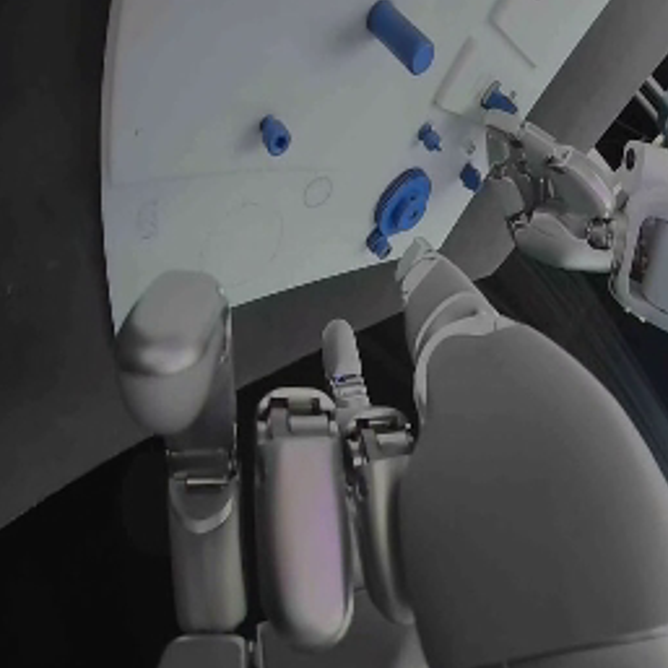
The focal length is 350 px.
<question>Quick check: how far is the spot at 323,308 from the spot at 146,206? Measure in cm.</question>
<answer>roughly 23.4 cm</answer>
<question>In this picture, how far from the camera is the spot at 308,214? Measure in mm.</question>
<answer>roughly 260 mm</answer>
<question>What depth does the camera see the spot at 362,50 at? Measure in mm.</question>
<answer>roughly 167 mm</answer>
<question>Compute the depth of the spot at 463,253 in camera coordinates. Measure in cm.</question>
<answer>roughly 56.6 cm</answer>
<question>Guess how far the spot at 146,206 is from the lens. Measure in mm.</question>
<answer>roughly 172 mm</answer>
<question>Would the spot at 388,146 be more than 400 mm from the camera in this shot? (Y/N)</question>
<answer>N</answer>
